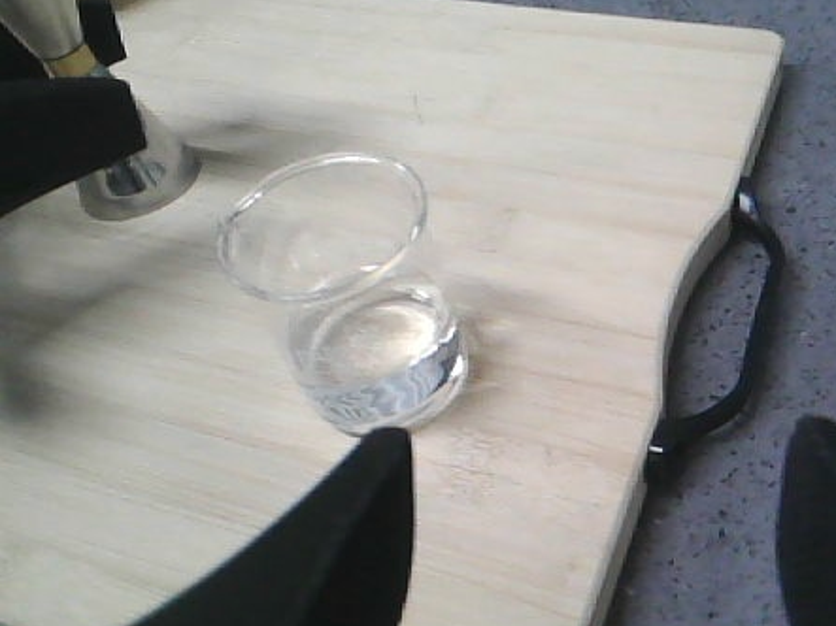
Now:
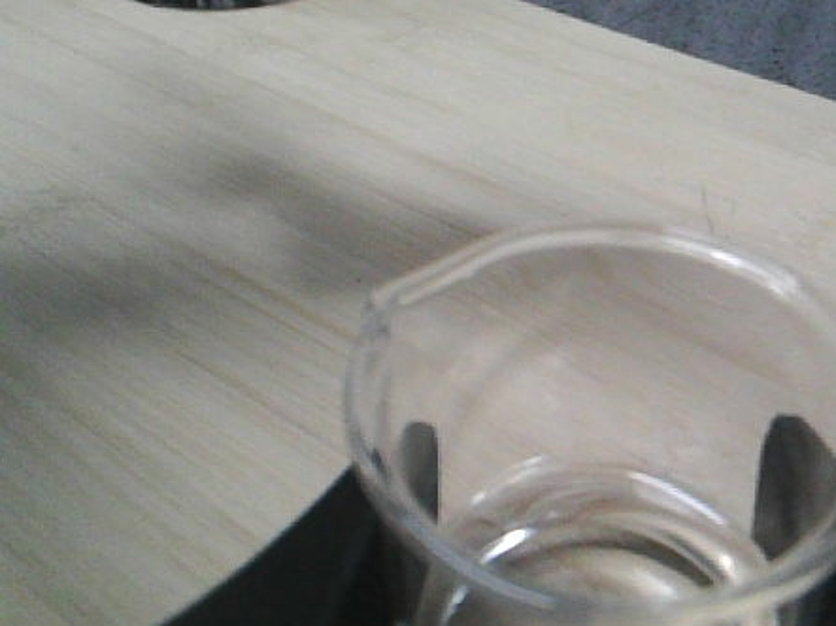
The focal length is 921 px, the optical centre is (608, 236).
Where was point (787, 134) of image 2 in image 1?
[468, 39]
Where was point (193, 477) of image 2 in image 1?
[153, 339]
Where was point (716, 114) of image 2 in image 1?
[421, 37]
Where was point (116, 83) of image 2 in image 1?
hidden
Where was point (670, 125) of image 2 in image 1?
[391, 54]
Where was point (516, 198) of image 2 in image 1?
[296, 136]
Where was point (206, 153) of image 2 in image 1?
hidden
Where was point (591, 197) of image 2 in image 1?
[344, 121]
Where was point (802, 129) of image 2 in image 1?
[479, 32]
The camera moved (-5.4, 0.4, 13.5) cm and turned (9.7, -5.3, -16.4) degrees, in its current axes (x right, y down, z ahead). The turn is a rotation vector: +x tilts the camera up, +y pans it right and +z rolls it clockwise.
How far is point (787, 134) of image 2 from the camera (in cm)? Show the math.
In image 1: (468, 39)
Lens distortion: small
Corrected for the turn = (468, 39) rotated by (-9.7, 5.3, 16.4) degrees = (593, 178)
Parallax in x = 593 - 787 = -194 px
Pixels from centre = 593 - 608 = -15 px
Depth = (focal length * move right - pixels from centre * move ahead) / parallax = (921 * (-5.4) - (-15) * 13.5) / (-194) = (-4973.4 - (-202.5)) / (-194) = -4770.9 / (-194) = 24.6 cm
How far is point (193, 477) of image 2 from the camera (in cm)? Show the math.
In image 1: (153, 339)
Lens distortion: small
Corrected for the turn = (153, 339) rotated by (-9.7, 5.3, 16.4) degrees = (213, 371)
Parallax in y = 371 - 477 = -106 px
Pixels from centre = 371 - 236 = 135 px
Depth = (focal length * move down - pixels from centre * move ahead) / parallax = (921 * 0.4 - 135 * 13.5) / (-106) = (368.4 - 1822.5) / (-106) = -1454.1 / (-106) = 13.7 cm
